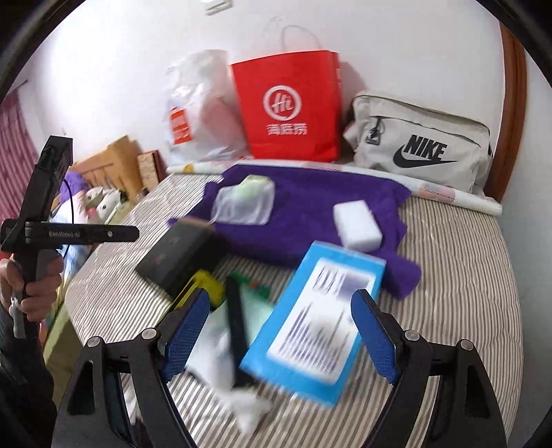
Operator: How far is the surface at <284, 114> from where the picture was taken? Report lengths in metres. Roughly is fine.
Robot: Roughly 0.42 metres.
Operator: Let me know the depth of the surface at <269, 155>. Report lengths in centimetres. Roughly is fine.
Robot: Somewhere near 52 centimetres.
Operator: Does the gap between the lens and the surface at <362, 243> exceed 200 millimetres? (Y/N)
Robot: Y
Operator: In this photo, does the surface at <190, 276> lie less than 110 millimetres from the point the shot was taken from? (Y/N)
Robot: N
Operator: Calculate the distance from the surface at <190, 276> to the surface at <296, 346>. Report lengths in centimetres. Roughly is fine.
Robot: I'd say 17 centimetres.
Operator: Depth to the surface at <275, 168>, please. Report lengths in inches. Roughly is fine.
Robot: 17 inches, roughly.
